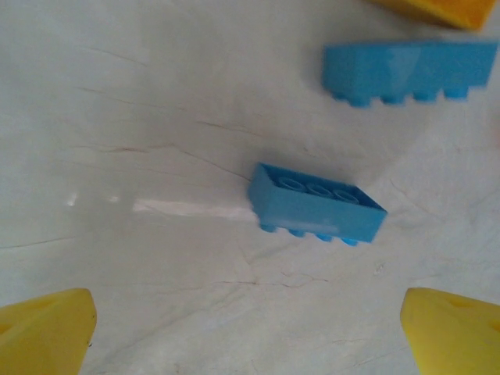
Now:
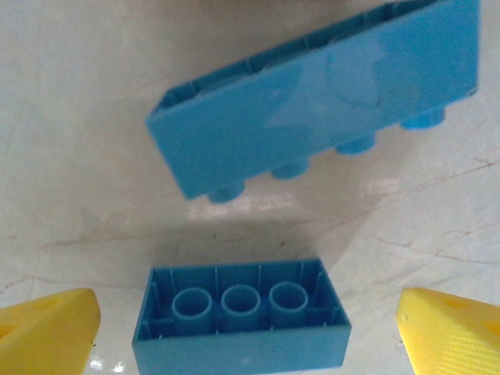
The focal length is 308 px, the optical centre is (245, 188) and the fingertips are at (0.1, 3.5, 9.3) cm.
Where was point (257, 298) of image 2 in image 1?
[327, 191]
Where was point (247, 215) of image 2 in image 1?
[328, 140]
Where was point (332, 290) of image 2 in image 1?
[370, 198]
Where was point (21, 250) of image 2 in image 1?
[180, 120]
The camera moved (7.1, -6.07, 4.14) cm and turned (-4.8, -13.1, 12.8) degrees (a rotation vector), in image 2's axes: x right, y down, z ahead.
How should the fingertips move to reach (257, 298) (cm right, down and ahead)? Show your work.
Same point in image 1: (327, 191)
Lens distortion: small
Corrected for the turn = (327, 191) rotated by (4.8, 13.1, -12.8) degrees = (404, 136)
Shift in y = 136 − 298 = -162 px
Pixels from centre = 136 − 188 = -52 px
Depth = (focal length × move down − pixels from centre × move ahead) / shift = (308 × (-6.07) − (-52) × 4.14) / (-162) = (-1869.56 − (-215.28)) / (-162) = -1654.28 / (-162) = 10.2 cm
Right of the camera = (x − centre x) × depth / focal length = (257 − 245) × 10.2 / 308 = 0.4 cm
Down from the camera = (y − centre y) × depth / focal length = (298 − 188) × 10.2 / 308 = 3.6 cm
Offset = (right, down, depth) − fingertips = (0.4, 3.6, 10.2) − (0.1, 3.5, 9.3) = (0.3, 0.1, 0.9) cm
Would closing now pinch that exact spot? maybe
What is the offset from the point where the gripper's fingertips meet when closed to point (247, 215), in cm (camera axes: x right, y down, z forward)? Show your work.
Same point in image 1: (328, 140)
Lens distortion: small
Corrected for the turn = (328, 140) rotated by (4.8, 13.1, -12.8) degrees = (394, 80)
Shift in x = 394 − 247 = 147 px
Pixels from centre = 394 − 245 = 149 px
Depth = (focal length × move right − pixels from centre × move ahead) / shift = (308 × 7.1 − 149 × 4.14) / 147 = (2186.8 − 616.86) / 147 = 1569.94 / 147 = 10.7 cm
Right of the camera = (x − centre x) × depth / focal length = (247 − 245) × 10.7 / 308 = 0.1 cm
Down from the camera = (y − centre y) × depth / focal length = (215 − 188) × 10.7 / 308 = 0.9 cm
Offset = (right, down, depth) − fingertips = (0.1, 0.9, 10.7) − (0.1, 3.5, 9.3) = (0.0, -2.6, 1.4) cm
Would closing now pinch that exact spot? no
